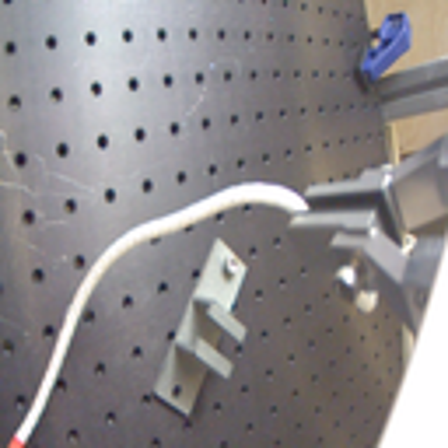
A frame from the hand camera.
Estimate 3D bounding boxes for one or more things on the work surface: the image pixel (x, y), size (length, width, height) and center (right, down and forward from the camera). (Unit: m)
- gray metal bracket: [208, 316], [0.089, 0.031, 0.029], [-0.008, 0.053, 0.233] m

